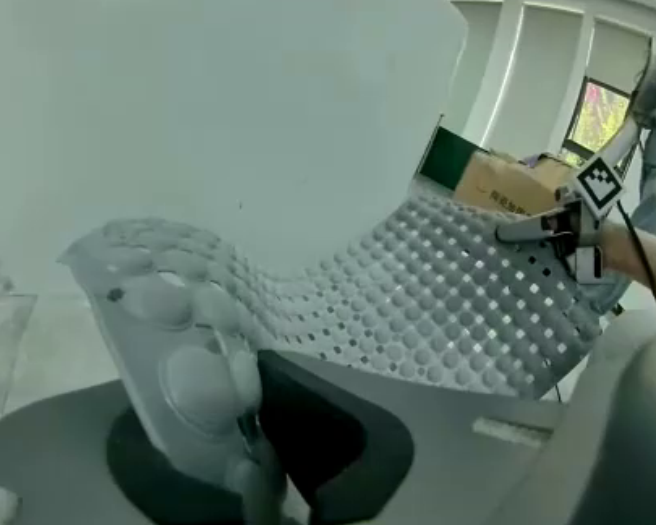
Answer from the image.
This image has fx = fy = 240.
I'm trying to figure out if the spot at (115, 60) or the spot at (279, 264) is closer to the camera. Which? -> The spot at (115, 60)
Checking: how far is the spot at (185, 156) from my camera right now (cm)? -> 22.6 cm
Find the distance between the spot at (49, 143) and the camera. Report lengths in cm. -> 12.6 cm
